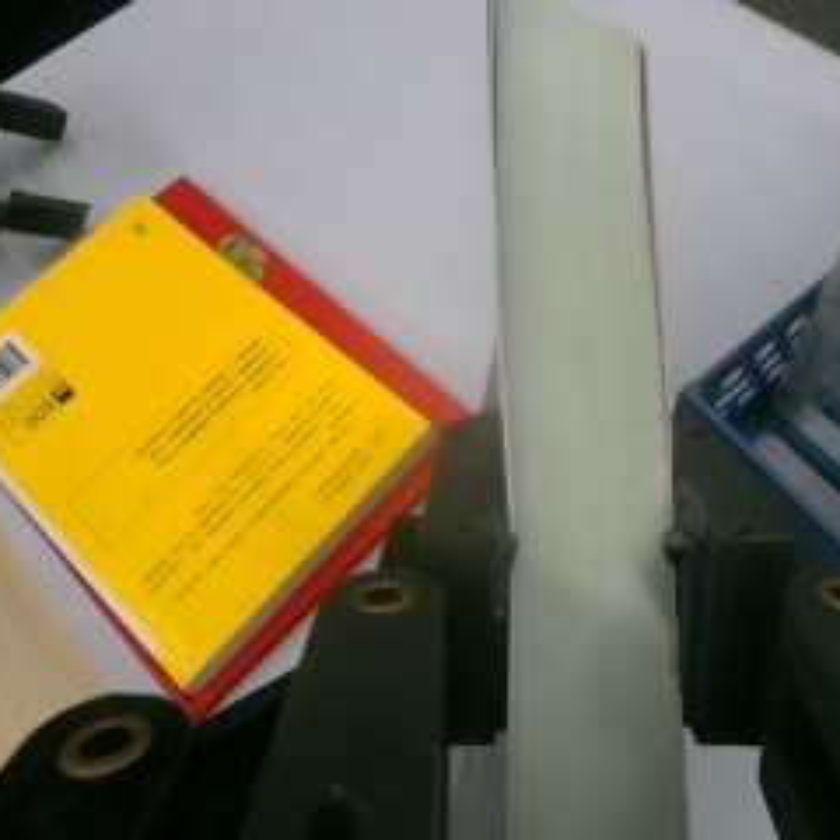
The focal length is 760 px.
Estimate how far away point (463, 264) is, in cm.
40.1
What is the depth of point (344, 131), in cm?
45.1
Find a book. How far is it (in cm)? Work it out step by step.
Position in the image: (194, 439)
Endpoints: (60, 548), (292, 316)
Size in the image = sqrt((292 - 60)**2 + (548 - 316)**2) = 328 px
True size ~ 14.3 cm
Distance = focal length * true size / size in the image = 760 * 14.3 / 328 = 33.1 cm
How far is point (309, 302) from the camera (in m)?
0.39
